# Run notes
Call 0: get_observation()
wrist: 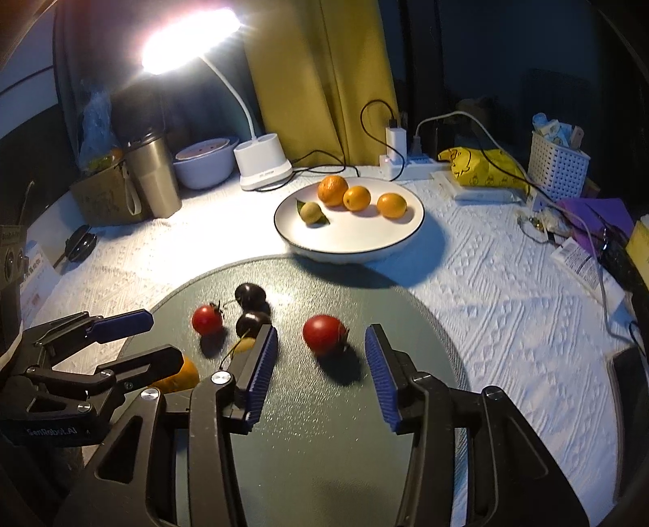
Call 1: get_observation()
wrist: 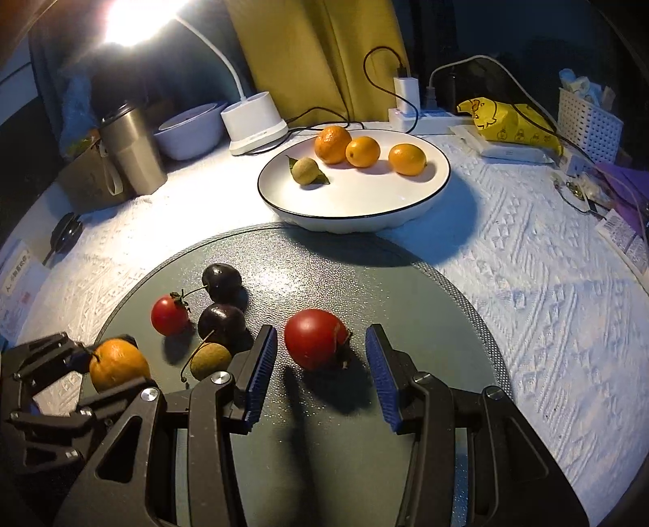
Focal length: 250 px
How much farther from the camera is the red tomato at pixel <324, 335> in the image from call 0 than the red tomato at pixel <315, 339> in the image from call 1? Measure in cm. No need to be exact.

6

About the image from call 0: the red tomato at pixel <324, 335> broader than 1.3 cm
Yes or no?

Yes.

